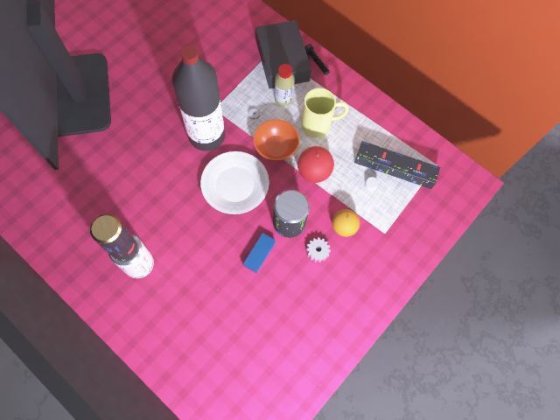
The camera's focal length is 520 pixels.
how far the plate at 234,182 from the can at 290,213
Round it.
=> 8 in
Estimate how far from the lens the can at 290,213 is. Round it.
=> 41 in
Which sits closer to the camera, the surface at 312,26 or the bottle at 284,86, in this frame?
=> the bottle at 284,86
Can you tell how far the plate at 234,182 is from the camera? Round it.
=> 47 in
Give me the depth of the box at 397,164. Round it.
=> 46 in
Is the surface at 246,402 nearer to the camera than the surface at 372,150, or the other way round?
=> the surface at 246,402
